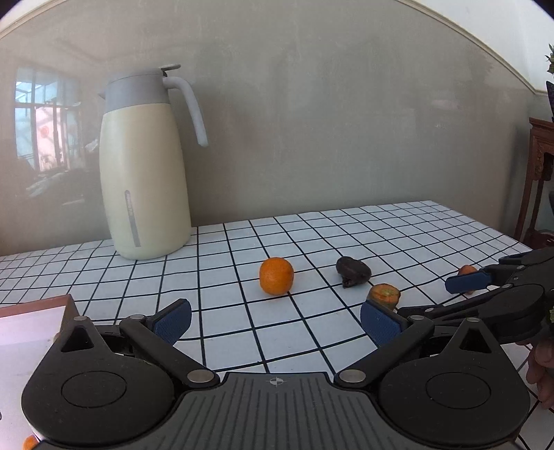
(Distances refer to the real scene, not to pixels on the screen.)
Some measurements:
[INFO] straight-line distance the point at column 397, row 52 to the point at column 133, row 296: 705 mm.
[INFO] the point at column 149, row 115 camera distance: 282 mm.
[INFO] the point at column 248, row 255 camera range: 356 mm.
